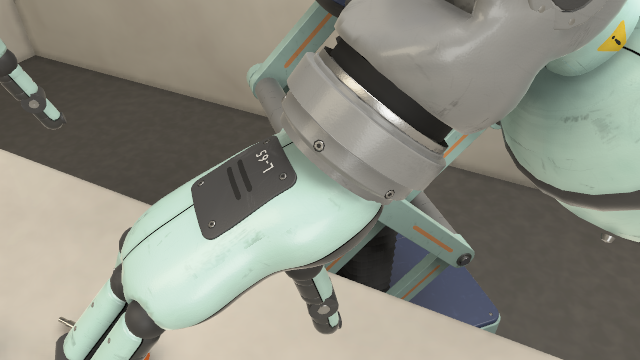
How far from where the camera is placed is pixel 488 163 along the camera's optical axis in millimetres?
1796

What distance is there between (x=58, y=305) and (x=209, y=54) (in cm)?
173.5

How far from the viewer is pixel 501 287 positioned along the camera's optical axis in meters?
1.42

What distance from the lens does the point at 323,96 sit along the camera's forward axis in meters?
0.15

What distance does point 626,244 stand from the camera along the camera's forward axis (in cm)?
155.3

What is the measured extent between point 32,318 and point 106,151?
5.199 feet

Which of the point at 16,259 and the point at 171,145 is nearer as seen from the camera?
the point at 16,259

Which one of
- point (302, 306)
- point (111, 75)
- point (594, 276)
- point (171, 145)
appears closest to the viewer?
point (302, 306)

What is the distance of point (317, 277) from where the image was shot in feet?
0.79

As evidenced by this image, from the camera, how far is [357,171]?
15.4 centimetres

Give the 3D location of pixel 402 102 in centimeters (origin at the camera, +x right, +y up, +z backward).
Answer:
(2.6, 2.4, -14.9)

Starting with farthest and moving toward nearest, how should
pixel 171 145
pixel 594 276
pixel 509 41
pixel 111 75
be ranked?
pixel 111 75, pixel 171 145, pixel 594 276, pixel 509 41

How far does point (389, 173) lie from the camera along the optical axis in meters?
0.15

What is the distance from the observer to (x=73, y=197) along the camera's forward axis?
648 mm

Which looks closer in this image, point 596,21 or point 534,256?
point 596,21

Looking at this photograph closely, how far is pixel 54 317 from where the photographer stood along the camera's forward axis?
1.644ft

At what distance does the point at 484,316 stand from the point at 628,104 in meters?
1.04

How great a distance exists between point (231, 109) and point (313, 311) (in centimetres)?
203.5

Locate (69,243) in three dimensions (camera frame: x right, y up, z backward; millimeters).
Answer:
(-307, -78, -583)

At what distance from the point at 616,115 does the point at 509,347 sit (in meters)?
0.37

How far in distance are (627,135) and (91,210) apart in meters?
0.62

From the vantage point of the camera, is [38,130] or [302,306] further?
[38,130]

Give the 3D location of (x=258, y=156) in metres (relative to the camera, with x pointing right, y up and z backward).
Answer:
(-0.023, 0.009, -0.179)
